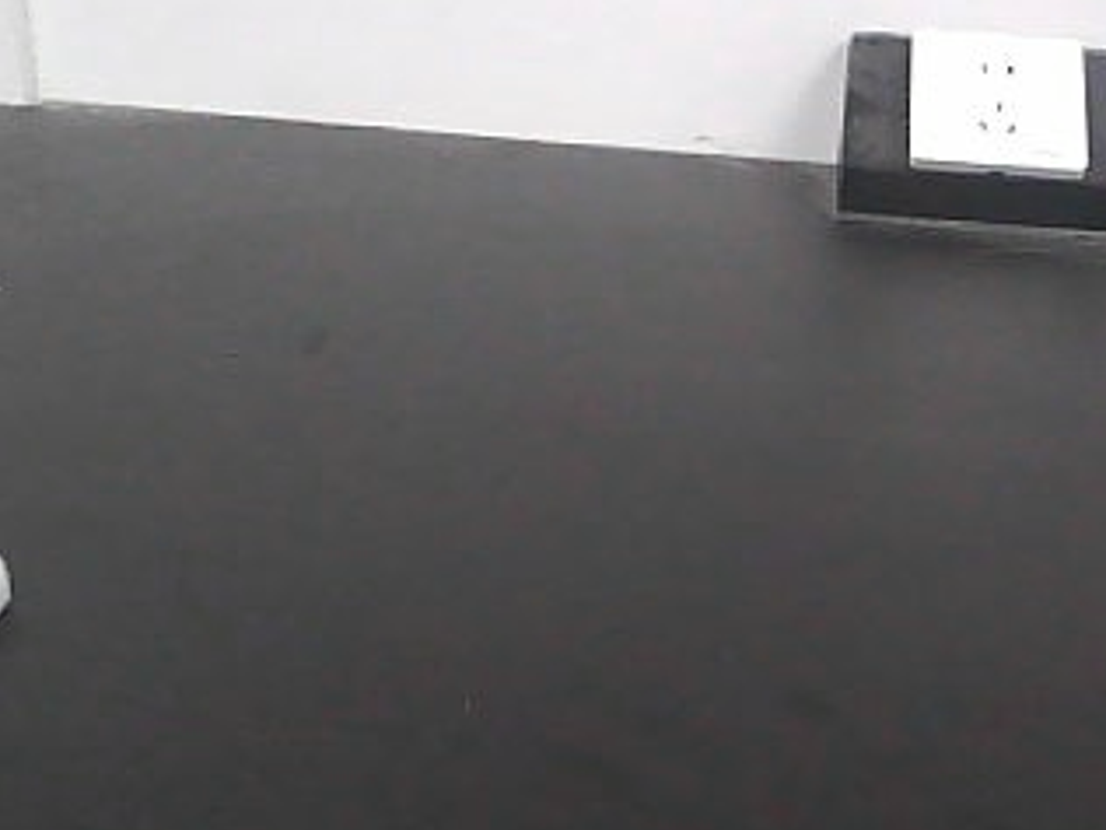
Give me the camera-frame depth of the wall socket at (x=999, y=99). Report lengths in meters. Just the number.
0.824
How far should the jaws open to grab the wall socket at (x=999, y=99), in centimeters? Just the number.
8.3
